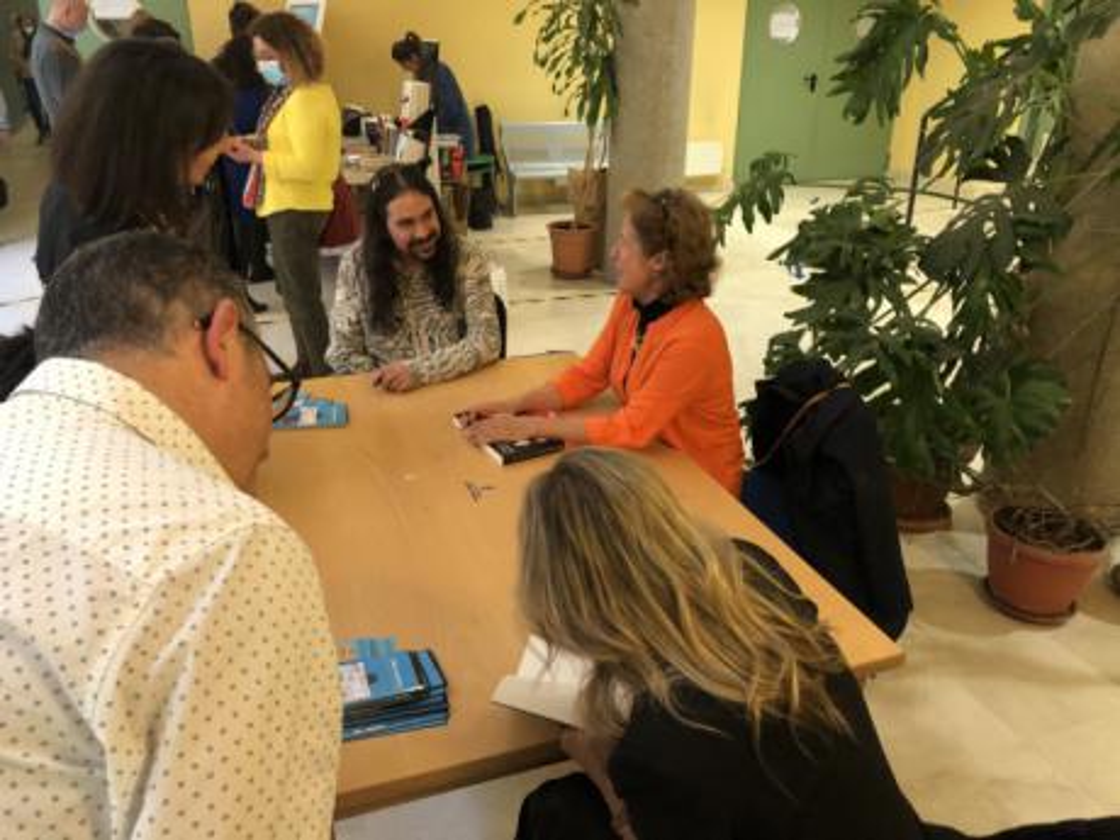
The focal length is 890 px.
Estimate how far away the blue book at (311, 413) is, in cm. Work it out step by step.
Edges: (275, 421), (349, 421)
Physical size ≈ 17.0 cm
Size in pixels = 349 - 275 = 74 px
Depth = focal length * physical size / size in pixels = 890 * 17.0 / 74 = 204.5 cm
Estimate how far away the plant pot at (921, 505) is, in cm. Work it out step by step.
Edges: (908, 473), (908, 533)
Physical size ≈ 19.8 cm
Size in pixels = 533 - 473 = 60 px
Depth = focal length * physical size / size in pixels = 890 * 19.8 / 60 = 293.7 cm
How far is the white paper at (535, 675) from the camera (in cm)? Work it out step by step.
Edges: (493, 692), (580, 722)
Physical size ≈ 12.2 cm
Size in pixels = sqrt((580 - 493)^2 + (722 - 692)^2) = 92 px
Depth = focal length * physical size / size in pixels = 890 * 12.2 / 92 = 118.0 cm
